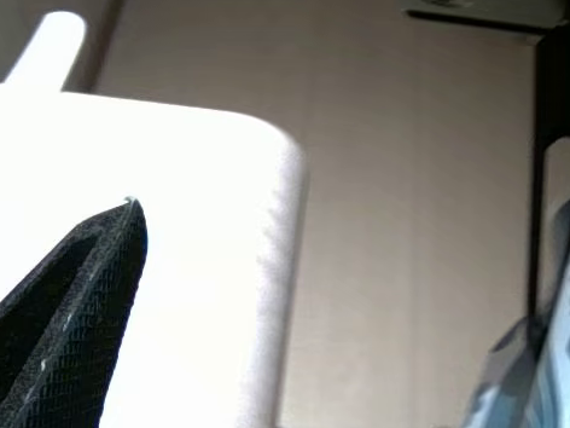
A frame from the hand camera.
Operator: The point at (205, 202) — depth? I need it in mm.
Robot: 369 mm
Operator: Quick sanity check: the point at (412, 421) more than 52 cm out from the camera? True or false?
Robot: true
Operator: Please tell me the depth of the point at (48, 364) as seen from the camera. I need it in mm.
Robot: 93 mm
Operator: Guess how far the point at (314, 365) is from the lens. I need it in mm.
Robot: 1168 mm
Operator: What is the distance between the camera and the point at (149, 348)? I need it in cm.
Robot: 32 cm
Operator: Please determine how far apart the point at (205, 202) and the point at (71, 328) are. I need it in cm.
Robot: 27 cm
